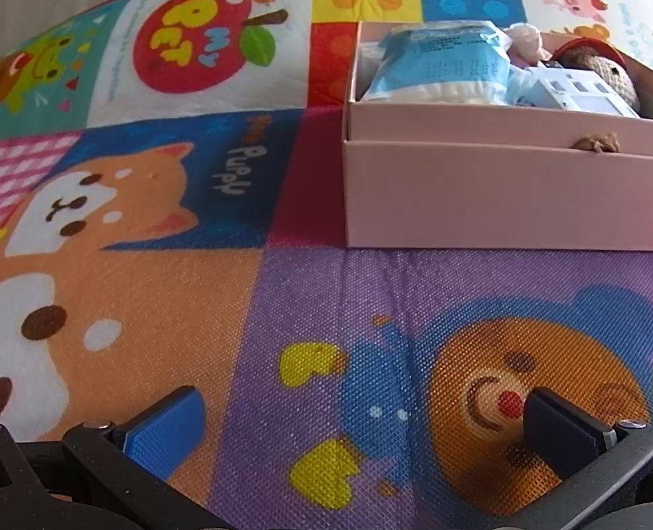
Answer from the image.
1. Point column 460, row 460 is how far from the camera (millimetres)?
137 millimetres
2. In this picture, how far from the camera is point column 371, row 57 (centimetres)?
25.6 centimetres
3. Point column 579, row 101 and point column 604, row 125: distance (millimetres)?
41 millimetres
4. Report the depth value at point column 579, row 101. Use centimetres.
21.6 centimetres
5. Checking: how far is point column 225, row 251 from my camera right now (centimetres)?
22.9 centimetres
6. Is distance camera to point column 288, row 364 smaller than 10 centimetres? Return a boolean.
false
